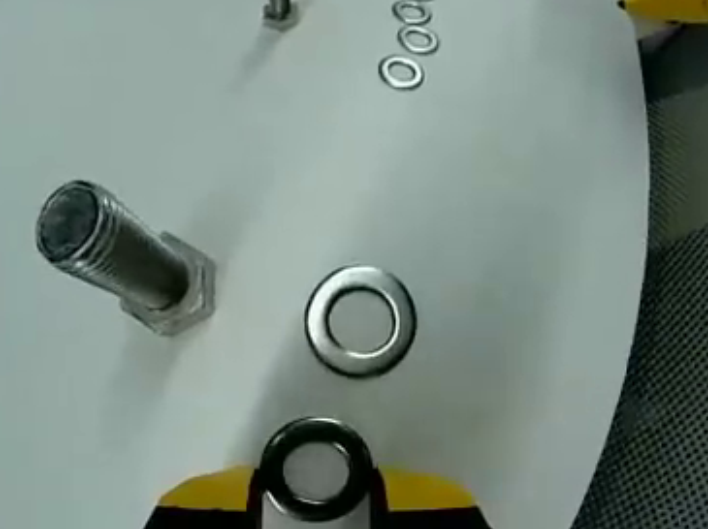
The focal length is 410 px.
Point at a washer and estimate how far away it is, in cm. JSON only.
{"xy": [348, 361], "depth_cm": 13.0}
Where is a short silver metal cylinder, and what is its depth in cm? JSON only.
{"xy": [88, 235], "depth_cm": 7.1}
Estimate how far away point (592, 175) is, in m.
0.145
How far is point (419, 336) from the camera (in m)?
0.132
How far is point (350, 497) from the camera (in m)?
0.120
